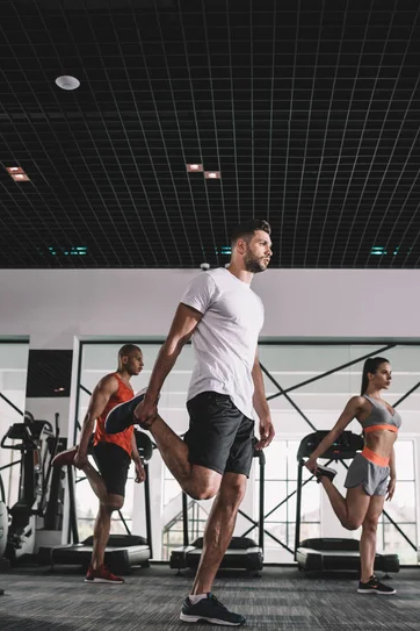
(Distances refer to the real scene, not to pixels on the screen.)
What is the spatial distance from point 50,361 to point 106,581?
338 centimetres

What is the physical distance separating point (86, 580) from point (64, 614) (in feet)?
5.20

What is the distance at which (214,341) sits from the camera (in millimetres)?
2753

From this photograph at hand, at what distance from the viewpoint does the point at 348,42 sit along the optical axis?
3.92m

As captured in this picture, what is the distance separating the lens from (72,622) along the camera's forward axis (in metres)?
2.61

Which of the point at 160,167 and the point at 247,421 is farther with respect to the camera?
the point at 160,167

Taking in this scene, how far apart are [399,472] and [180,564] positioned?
106 inches

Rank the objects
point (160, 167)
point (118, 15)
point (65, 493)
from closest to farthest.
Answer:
1. point (118, 15)
2. point (160, 167)
3. point (65, 493)

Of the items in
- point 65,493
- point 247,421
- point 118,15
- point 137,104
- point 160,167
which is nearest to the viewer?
point 247,421

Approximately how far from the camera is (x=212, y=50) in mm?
4026

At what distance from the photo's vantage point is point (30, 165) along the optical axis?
5.49m

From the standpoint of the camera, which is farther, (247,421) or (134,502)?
(134,502)

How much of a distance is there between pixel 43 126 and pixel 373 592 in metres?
3.72

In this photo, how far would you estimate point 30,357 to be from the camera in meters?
7.35

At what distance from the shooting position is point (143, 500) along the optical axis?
704 centimetres

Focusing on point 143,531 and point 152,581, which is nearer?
point 152,581

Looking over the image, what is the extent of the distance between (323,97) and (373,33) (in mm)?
654

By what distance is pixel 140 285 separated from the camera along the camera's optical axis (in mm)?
7568

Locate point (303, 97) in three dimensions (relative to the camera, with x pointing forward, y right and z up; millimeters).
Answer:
(4475, 599, 1397)

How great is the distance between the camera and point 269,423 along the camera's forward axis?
9.67ft

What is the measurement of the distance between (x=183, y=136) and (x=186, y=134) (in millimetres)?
40

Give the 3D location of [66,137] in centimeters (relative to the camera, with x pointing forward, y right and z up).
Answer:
(507, -104, 128)

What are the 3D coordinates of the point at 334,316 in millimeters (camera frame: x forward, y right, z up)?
(7324, 1314, -12)
